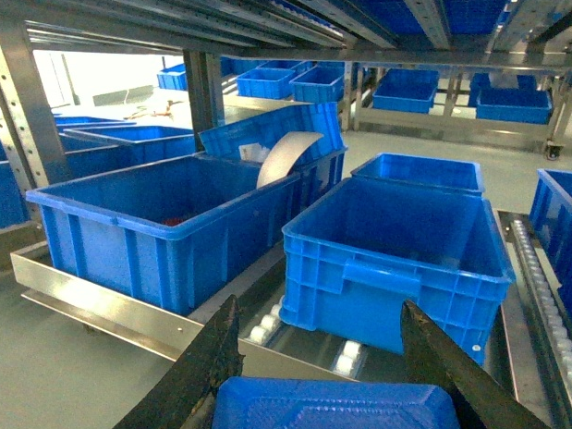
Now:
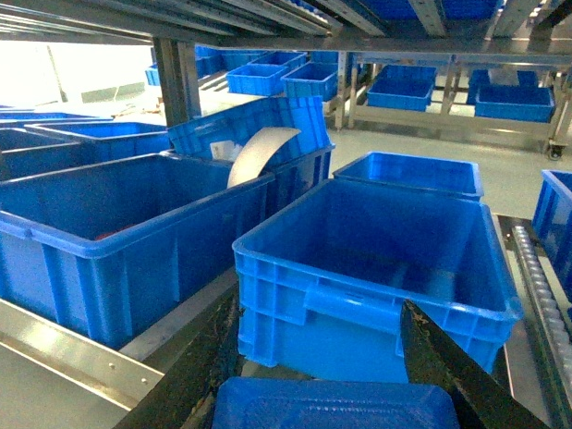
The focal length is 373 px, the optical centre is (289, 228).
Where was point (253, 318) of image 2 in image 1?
[298, 290]
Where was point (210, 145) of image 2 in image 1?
[238, 148]
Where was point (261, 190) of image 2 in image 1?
[289, 188]
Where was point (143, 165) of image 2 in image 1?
[181, 166]
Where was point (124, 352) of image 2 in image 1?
[191, 318]
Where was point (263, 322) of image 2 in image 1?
[306, 293]
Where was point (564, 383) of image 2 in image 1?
[552, 345]
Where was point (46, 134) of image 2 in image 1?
[83, 138]
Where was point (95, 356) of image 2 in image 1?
[165, 322]
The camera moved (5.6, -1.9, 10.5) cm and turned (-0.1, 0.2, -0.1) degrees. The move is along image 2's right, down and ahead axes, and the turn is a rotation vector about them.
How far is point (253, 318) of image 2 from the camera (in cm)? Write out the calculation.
Match in image 1: (298, 290)
Lens distortion: small
Corrected for the turn = (298, 290) rotated by (0.1, -0.2, 0.1) degrees = (297, 289)
Parallax in x = 297 - 253 = 44 px
Pixels from centre = 297 - 289 = 8 px
Depth = (focal length × move right - pixels from centre × move ahead) / parallax = (373 × 5.6 - 8 × 10.5) / 44 = (2088.8 - 84) / 44 = 2004.8 / 44 = 45.6 cm
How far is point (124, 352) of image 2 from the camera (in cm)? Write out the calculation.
Match in image 1: (191, 318)
Lens distortion: small
Corrected for the turn = (191, 318) rotated by (0.1, -0.2, 0.1) degrees = (189, 317)
Parallax in x = 189 - 124 = 65 px
Pixels from centre = 189 - 289 = -100 px
Depth = (focal length × move right - pixels from centre × move ahead) / parallax = (373 × 5.6 - (-100) × 10.5) / 65 = (2088.8 - (-1050)) / 65 = 3138.8 / 65 = 48.3 cm
